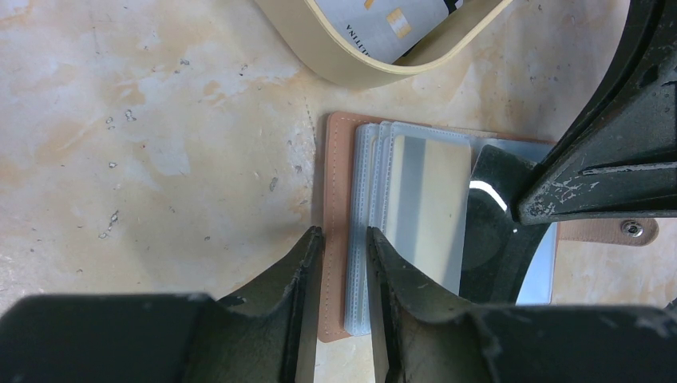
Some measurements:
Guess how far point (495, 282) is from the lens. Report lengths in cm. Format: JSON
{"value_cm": 18.5}
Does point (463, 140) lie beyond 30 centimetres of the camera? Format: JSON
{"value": false}
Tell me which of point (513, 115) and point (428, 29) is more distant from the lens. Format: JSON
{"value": "point (513, 115)"}
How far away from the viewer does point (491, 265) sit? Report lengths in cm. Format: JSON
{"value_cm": 18.3}
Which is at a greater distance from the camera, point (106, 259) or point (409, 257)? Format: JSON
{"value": "point (409, 257)"}
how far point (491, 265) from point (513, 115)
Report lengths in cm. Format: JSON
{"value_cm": 8.8}
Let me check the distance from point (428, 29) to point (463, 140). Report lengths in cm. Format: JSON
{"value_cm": 5.5}
